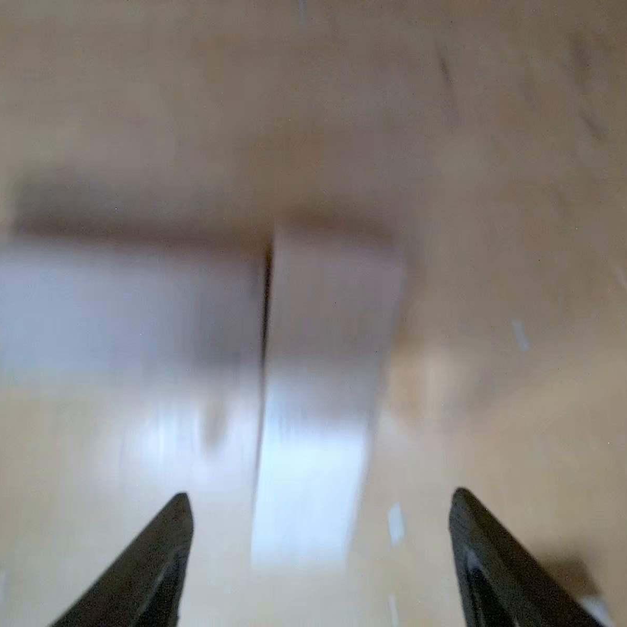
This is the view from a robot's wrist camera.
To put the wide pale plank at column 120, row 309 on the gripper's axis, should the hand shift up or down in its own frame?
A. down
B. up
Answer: B
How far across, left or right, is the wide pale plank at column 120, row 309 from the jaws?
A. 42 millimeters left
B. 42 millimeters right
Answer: A
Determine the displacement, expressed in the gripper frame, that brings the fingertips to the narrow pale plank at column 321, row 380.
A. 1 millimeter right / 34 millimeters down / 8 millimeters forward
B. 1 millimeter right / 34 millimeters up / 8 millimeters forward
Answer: B
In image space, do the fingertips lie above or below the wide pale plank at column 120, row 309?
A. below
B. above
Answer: A
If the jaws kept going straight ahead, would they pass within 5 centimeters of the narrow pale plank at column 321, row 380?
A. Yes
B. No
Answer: A
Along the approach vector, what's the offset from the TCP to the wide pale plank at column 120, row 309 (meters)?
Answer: 0.005 meters.
